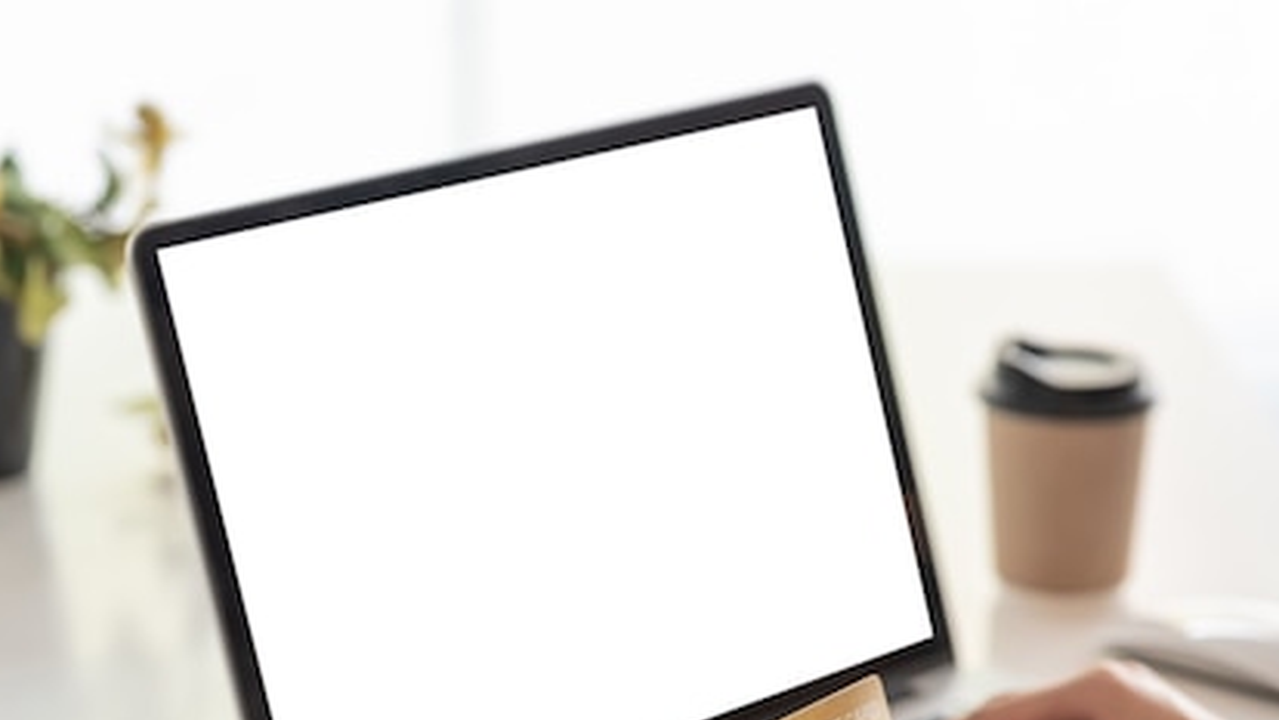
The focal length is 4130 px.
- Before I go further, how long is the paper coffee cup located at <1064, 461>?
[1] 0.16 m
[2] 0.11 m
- 2
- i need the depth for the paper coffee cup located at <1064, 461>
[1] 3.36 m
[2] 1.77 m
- 2
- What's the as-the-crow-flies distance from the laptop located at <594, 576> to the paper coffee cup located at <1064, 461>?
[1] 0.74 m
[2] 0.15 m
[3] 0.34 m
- 3
